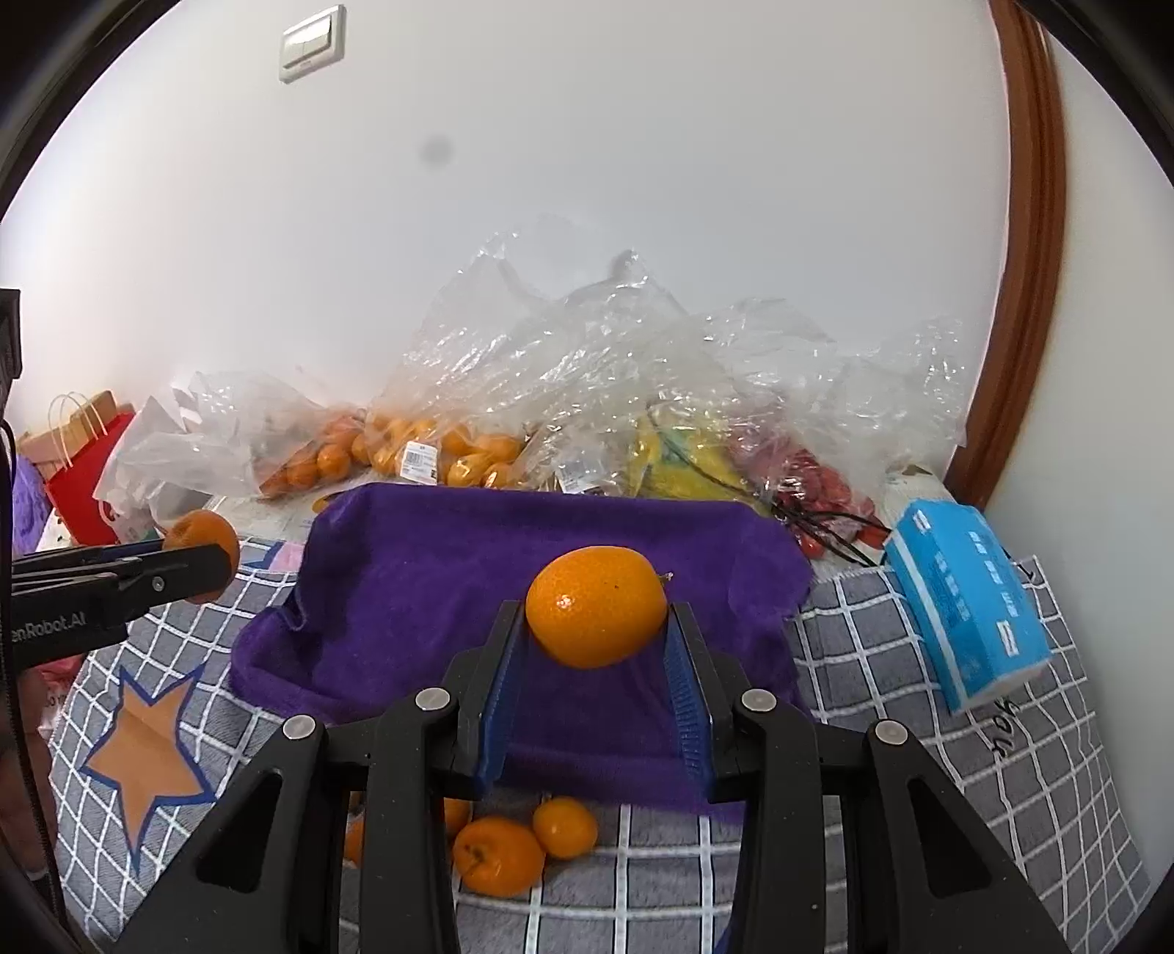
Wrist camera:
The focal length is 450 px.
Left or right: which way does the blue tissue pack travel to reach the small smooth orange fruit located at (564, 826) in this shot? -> left
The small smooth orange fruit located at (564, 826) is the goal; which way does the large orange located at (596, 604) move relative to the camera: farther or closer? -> farther
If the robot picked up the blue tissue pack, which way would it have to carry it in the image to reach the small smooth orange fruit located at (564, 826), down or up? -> down
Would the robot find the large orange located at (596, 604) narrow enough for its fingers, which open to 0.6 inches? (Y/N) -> N
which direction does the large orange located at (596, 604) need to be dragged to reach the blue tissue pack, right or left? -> right
